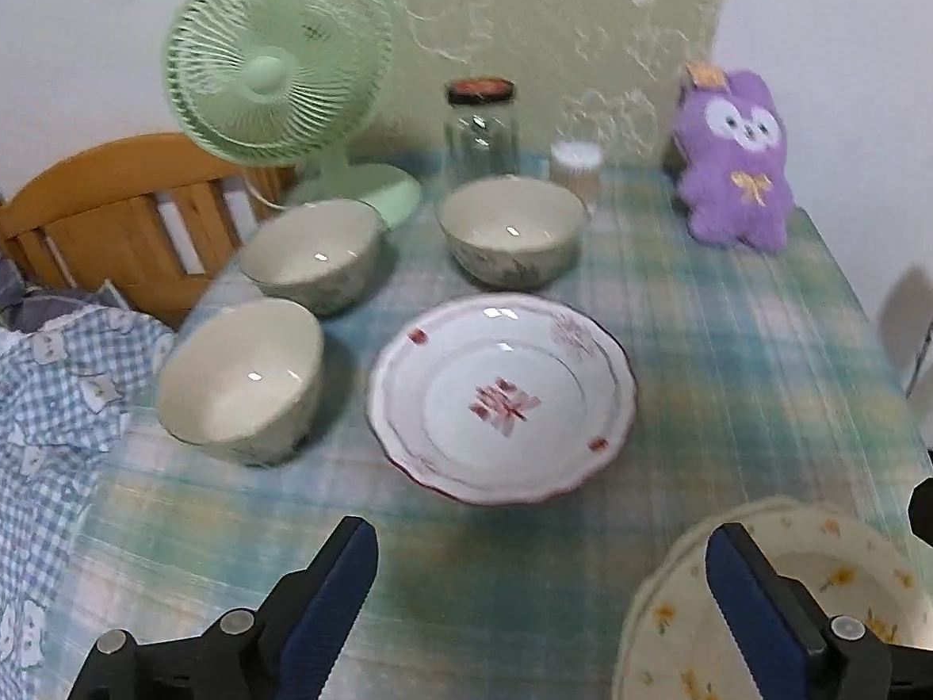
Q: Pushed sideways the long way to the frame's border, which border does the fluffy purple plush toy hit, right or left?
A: left
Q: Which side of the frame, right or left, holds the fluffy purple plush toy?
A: right
